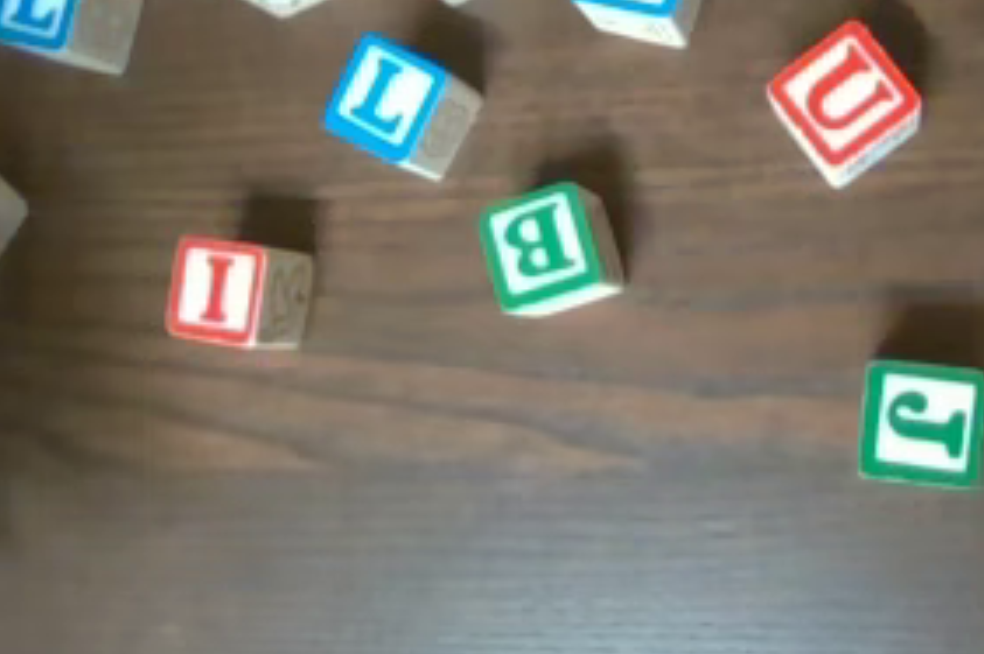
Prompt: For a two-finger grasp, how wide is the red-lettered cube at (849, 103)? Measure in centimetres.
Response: Around 3.1 cm, I'd say.

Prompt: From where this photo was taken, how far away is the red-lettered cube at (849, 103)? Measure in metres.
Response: About 0.297 m.

